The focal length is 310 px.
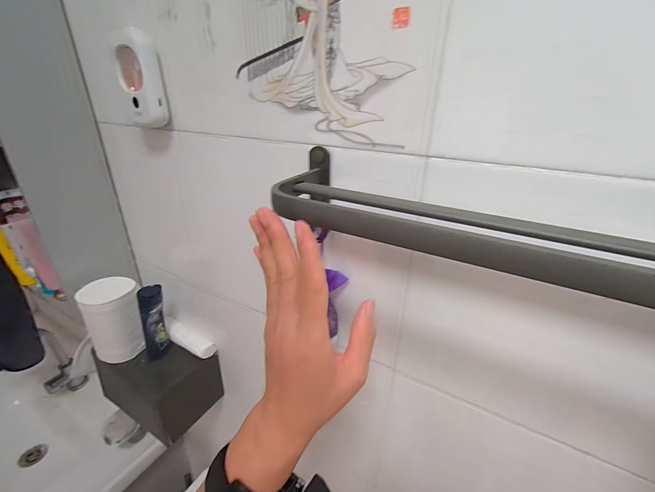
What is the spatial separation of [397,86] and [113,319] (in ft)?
1.86

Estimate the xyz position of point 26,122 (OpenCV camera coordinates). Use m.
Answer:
(-0.442, -0.181, 0.456)

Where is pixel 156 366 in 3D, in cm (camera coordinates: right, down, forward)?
(-30.8, 21.6, 56.0)

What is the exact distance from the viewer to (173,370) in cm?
55.5

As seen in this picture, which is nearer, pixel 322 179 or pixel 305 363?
pixel 305 363

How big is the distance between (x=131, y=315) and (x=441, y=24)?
23.20 inches

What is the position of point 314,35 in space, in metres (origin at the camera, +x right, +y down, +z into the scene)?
(-0.011, -0.186, 0.275)

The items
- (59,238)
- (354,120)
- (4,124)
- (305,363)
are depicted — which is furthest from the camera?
(59,238)

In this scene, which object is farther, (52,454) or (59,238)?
(52,454)

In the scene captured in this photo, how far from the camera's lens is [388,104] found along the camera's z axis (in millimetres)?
266

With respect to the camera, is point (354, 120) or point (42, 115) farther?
point (42, 115)

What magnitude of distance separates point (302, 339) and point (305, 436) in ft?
0.26

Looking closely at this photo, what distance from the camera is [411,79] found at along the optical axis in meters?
0.25

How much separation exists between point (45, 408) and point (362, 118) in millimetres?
1228

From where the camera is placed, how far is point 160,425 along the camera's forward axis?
1.691 feet

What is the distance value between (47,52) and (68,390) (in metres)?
0.94

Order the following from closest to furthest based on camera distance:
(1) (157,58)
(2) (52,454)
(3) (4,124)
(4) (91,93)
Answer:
1. (1) (157,58)
2. (3) (4,124)
3. (4) (91,93)
4. (2) (52,454)

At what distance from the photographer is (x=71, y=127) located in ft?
1.78

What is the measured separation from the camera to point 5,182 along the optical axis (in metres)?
0.56

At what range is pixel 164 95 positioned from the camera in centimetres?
38.8

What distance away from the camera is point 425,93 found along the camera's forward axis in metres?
0.25

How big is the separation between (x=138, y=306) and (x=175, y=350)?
114 millimetres

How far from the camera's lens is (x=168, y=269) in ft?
2.10
